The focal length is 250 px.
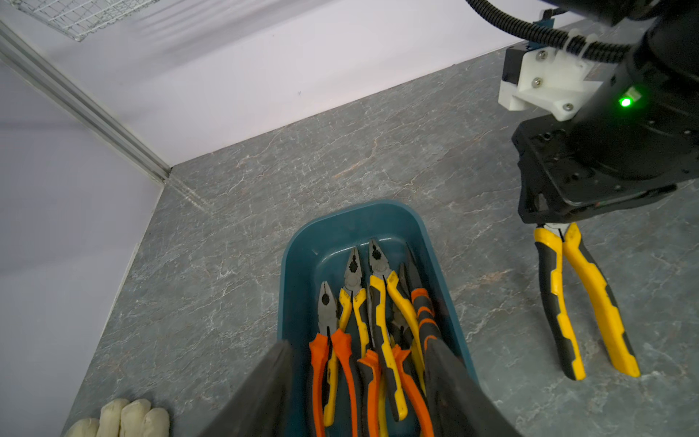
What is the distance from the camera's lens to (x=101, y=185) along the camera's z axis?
0.507 meters

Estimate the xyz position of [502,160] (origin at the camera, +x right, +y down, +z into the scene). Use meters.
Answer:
(0.218, -0.077, 0.347)

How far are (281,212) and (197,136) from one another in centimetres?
33.7

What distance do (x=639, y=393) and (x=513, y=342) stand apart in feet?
0.289

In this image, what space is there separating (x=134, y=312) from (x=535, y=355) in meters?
0.552

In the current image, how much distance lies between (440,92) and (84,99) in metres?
0.707

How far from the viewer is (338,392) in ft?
0.863

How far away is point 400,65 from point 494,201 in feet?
1.106

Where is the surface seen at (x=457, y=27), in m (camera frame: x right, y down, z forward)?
(0.204, -0.339, 0.459)

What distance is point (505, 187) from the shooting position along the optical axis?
1.065ft

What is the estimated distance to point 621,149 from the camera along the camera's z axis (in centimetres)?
13.4

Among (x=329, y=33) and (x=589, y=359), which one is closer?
(x=589, y=359)

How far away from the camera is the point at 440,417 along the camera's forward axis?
0.080 meters

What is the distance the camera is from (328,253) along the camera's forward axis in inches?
13.68

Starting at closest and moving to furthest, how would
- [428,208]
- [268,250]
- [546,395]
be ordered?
1. [546,395]
2. [428,208]
3. [268,250]

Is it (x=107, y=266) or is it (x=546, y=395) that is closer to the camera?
(x=546, y=395)

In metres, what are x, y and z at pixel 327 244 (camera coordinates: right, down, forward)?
(-0.029, 0.033, 0.338)

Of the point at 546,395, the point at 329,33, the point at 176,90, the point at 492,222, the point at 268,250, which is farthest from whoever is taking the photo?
the point at 176,90

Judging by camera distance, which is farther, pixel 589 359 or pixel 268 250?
pixel 268 250

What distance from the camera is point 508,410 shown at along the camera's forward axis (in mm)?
216

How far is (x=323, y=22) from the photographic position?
0.443 meters

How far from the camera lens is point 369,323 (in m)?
0.263

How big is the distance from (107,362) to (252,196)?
310 mm
